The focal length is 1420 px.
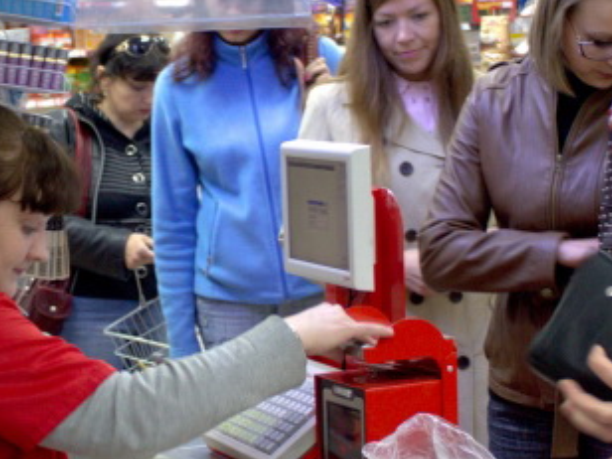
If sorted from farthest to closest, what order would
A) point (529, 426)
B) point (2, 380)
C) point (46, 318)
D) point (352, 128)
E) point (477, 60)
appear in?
point (477, 60)
point (46, 318)
point (352, 128)
point (529, 426)
point (2, 380)

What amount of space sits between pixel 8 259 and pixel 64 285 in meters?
2.13

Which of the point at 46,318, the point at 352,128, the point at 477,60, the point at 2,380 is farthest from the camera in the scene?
the point at 477,60

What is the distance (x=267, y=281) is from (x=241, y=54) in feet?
1.99

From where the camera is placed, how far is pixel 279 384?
2.09m

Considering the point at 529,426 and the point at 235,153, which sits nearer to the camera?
the point at 529,426

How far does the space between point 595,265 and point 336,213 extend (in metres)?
0.76

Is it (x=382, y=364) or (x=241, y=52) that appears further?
(x=241, y=52)

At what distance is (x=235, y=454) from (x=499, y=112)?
847 millimetres

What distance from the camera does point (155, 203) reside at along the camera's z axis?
12.4ft

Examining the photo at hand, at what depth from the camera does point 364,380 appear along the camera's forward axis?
2183mm

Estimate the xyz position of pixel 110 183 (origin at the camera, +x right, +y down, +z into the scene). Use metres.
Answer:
(-0.59, -0.14, 4.30)

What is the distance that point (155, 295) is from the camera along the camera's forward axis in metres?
4.29

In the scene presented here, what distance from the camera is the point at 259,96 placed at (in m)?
3.69

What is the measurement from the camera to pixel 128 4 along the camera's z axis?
314cm

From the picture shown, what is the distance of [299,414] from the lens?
2.41 m

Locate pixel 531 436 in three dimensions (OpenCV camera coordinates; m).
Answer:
(0.43, 0.40, 2.73)

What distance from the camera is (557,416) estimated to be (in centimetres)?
262

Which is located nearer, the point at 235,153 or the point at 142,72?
the point at 235,153

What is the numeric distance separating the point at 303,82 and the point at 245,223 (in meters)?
0.43

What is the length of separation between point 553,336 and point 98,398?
71 cm

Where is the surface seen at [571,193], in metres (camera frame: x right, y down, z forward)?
(0.50, -0.07, 2.65)

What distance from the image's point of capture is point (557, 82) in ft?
8.79
